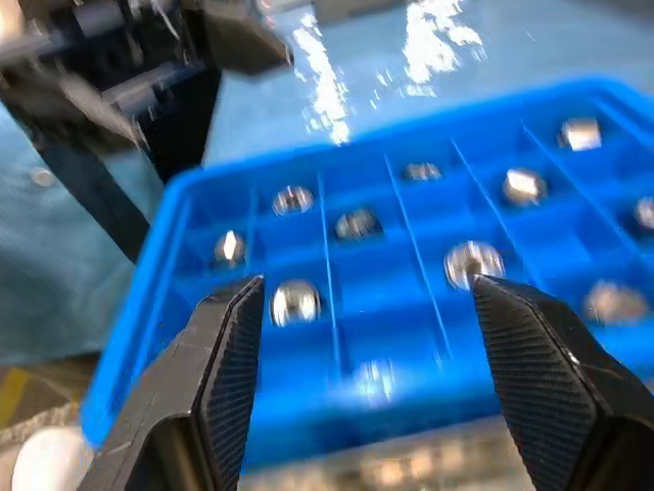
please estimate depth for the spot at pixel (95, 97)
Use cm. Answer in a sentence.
That's 16.5 cm.

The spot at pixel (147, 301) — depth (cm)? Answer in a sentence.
It's about 25.0 cm away.

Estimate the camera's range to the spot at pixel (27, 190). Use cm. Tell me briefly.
About 48.0 cm from the camera.

